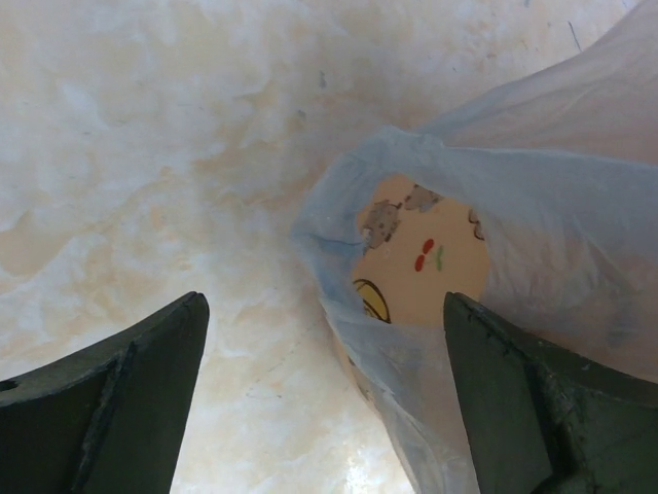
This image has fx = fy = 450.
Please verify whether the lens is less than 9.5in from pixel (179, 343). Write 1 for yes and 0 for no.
1
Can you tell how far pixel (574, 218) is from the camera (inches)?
4.7in.
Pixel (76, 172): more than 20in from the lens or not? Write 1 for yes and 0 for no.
0
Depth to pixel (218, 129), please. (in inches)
9.9in.
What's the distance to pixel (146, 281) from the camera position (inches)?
9.6in.
